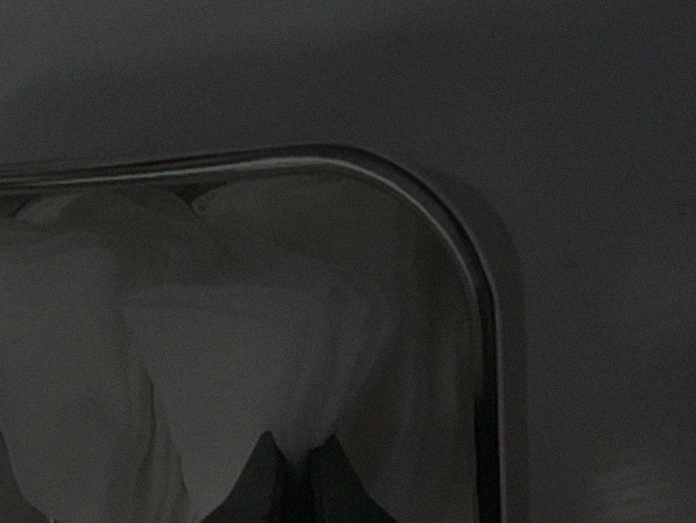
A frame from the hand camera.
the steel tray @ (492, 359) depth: 0.156 m
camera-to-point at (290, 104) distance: 0.179 m
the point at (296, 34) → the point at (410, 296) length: 0.061 m
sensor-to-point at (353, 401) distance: 0.139 m
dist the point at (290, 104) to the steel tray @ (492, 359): 0.070 m
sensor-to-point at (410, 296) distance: 0.158 m
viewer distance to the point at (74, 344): 0.172 m
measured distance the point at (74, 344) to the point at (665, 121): 0.124 m
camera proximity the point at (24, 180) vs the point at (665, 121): the point at (665, 121)
